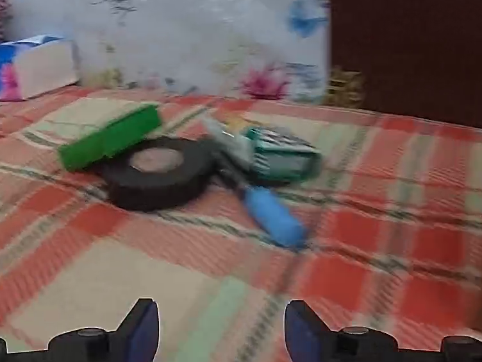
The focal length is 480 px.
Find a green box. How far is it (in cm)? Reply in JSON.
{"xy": [111, 139], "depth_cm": 32.5}
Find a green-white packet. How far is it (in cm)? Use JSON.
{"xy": [278, 152], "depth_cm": 30.6}
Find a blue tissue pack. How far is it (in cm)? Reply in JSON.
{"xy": [20, 72], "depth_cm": 50.9}
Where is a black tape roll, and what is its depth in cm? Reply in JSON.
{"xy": [158, 173], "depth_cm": 31.1}
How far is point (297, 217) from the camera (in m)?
0.29
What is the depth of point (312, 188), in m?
0.31
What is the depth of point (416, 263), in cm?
23.9
